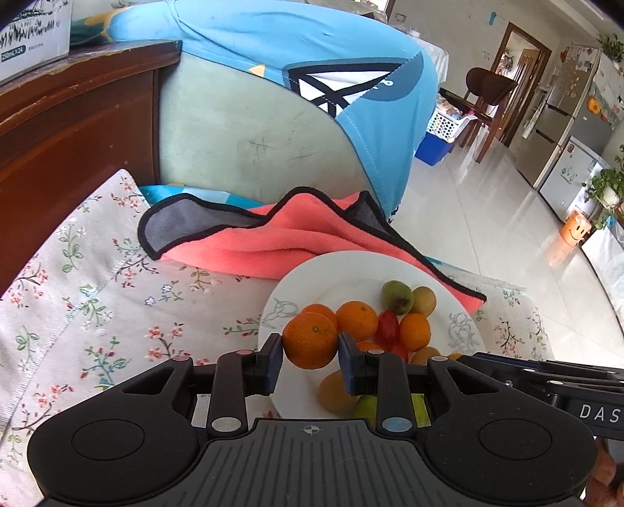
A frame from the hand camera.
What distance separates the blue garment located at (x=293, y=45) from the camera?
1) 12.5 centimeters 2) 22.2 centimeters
2
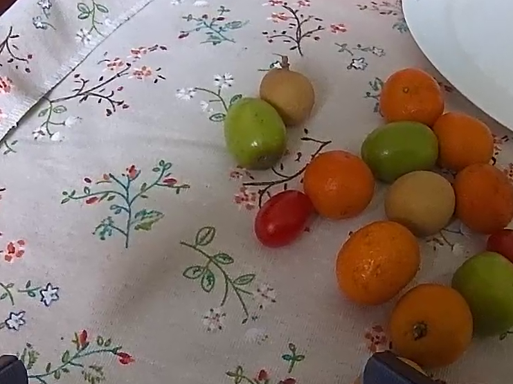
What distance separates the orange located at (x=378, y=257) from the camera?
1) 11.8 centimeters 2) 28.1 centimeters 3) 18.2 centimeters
3
